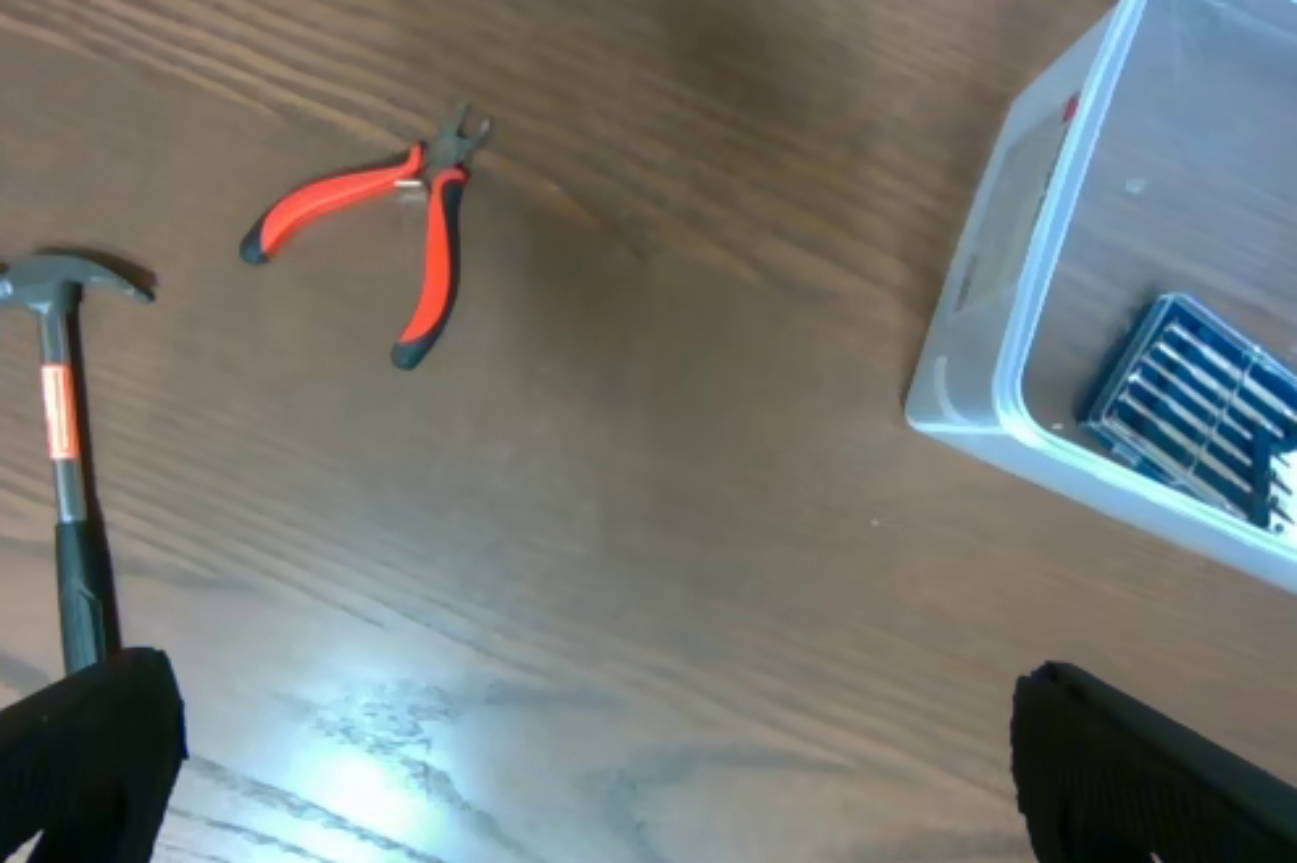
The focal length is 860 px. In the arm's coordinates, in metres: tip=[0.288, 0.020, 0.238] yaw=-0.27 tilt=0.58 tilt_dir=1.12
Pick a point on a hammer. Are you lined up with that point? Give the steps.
Hammer: pixel (64, 427)
Going straight down, the gripper lands at: (522, 557)
Offset right in the image ≈ -0.174 m
Offset up in the image ≈ 0.048 m
Image right, in the arm's axes = (cos(yaw), sin(yaw)) = (cos(-0.27), sin(-0.27)) = (0.964, -0.267)
Image up, in the arm's axes = (-sin(yaw), cos(yaw)) = (0.267, 0.964)
Move = offset right × image right + offset up × image up = -0.174 × (0.964, -0.267) + 0.048 × (0.267, 0.964) = (-0.155, 0.093) m
Target = tip + move = (0.288, 0.020) + (-0.155, 0.093) = (0.133, 0.113) m
Distance to move = √((-0.155)² + 0.093²) = 0.181 m
Lined up (within 0.02 m)? 0.181 ≥ 0.02, so no
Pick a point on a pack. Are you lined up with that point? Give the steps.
Pack: pixel (1227, 422)
Going straight down, the gripper lands at: (522, 557)
Offset right in the image ≈ 0.294 m
Offset up in the image ≈ 0.058 m
Image right, in the arm's axes = (cos(yaw), sin(yaw)) = (cos(-0.27), sin(-0.27)) = (0.964, -0.267)
Image up, in the arm's axes = (-sin(yaw), cos(yaw)) = (0.267, 0.964)
Move = offset right × image right + offset up × image up = 0.294 × (0.964, -0.267) + 0.058 × (0.267, 0.964) = (0.299, -0.023) m
Target = tip + move = (0.288, 0.020) + (0.299, -0.023) = (0.587, -0.003) m
Distance to move = √(0.299² + (-0.023)²) = 0.300 m
Lined up (within 0.02 m)? 0.300 ≥ 0.02, so no
